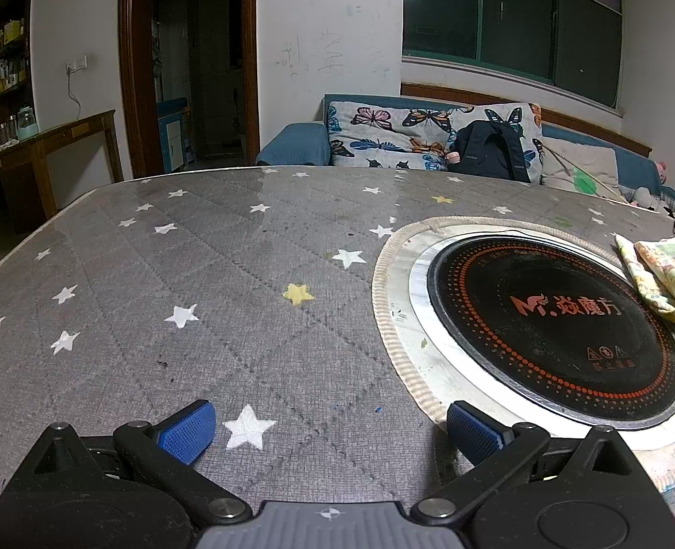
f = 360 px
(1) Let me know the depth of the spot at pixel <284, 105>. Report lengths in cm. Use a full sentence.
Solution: The spot at pixel <284, 105> is at a depth of 200 cm.
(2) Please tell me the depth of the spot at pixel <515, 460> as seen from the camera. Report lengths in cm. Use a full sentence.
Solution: Along the camera's viewing axis, the spot at pixel <515, 460> is 7 cm out.
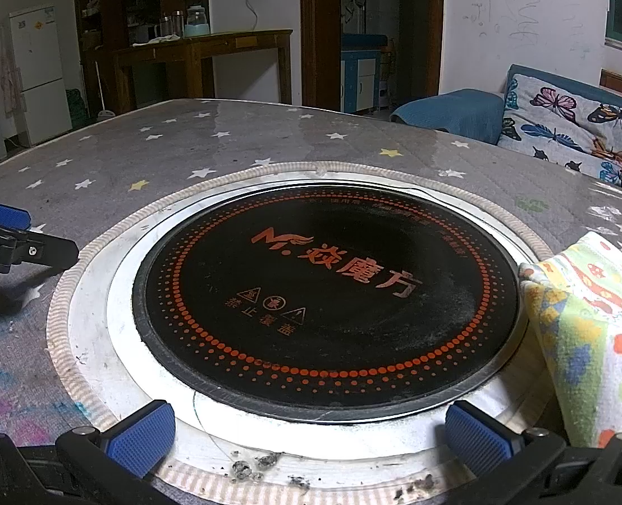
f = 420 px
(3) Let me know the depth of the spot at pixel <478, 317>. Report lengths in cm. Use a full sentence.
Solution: The spot at pixel <478, 317> is at a depth of 18 cm.
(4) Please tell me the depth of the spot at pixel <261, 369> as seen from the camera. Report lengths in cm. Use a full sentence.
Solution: Along the camera's viewing axis, the spot at pixel <261, 369> is 16 cm out.
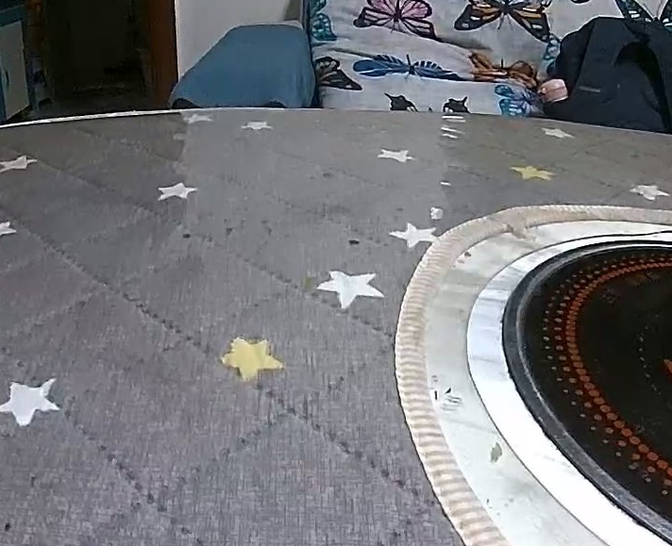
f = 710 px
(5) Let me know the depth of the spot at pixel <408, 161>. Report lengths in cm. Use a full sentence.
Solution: The spot at pixel <408, 161> is at a depth of 44 cm.
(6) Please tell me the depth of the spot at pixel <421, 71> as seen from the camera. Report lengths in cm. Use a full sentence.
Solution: Along the camera's viewing axis, the spot at pixel <421, 71> is 178 cm out.
